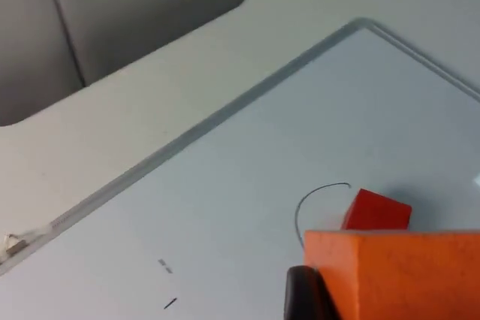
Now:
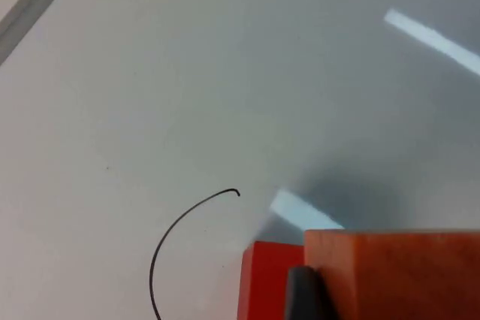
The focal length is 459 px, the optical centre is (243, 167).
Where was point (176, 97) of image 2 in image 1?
[325, 139]
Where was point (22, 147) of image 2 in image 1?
[245, 143]
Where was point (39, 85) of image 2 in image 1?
[258, 118]
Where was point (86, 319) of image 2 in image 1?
[260, 223]
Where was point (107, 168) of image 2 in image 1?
[284, 161]
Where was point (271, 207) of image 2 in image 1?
hidden
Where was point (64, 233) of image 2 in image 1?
[257, 184]
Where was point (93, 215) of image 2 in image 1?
[273, 180]
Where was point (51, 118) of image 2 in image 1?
[261, 133]
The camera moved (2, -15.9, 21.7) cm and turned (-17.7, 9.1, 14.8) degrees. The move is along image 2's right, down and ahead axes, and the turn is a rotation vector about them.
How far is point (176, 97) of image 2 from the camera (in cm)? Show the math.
In image 1: (325, 139)
Lens distortion: small
With the camera's turn undone = (325, 139) rotated by (17.7, -9.1, -14.8) degrees = (225, -20)
Parallax in y = -20 - 97 = -117 px
Pixels from centre = -20 - 167 = -187 px
Depth = (focal length × move down - pixels from centre × move ahead) / parallax = (459 × (-15.9) - (-187) × 21.7) / (-117) = (-7298.1 - (-4057.9)) / (-117) = -3240.2 / (-117) = 27.7 cm
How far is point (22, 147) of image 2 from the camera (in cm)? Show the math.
In image 1: (245, 143)
Lens distortion: small
With the camera's turn undone = (245, 143) rotated by (17.7, -9.1, -14.8) degrees = (143, 4)
Parallax in y = 4 - 147 = -143 px
Pixels from centre = 4 - 167 = -163 px
Depth = (focal length × move down - pixels from centre × move ahead) / parallax = (459 × (-15.9) - (-163) × 21.7) / (-143) = (-7298.1 - (-3537.1)) / (-143) = -3761 / (-143) = 26.3 cm
